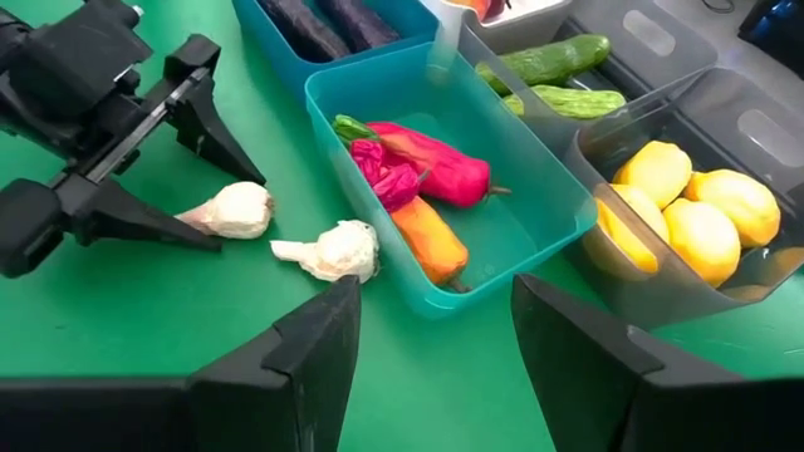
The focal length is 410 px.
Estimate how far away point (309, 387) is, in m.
0.066
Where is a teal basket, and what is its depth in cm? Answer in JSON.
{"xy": [515, 230], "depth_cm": 31.3}
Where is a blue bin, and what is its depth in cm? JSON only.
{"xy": [417, 25], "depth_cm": 34.6}
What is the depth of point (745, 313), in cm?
31.1
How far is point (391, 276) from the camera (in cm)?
27.9
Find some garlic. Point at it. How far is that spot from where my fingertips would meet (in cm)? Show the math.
Where the fingertips would meet: at (439, 295), depth ≈ 10.9 cm
Garlic: at (233, 217), depth ≈ 26.5 cm
Forward = object depth - fingertip depth = 26.5 - 10.9 = 15.6 cm
Right of the fingertips ≈ -11.9 cm
Down from the fingertips ≈ -2.4 cm
Straight-line distance = sqrt(forward^2 + right^2 + down^2) = sqrt(15.6^2 + (-11.9)^2 + (-2.4)^2) = 19.8 cm
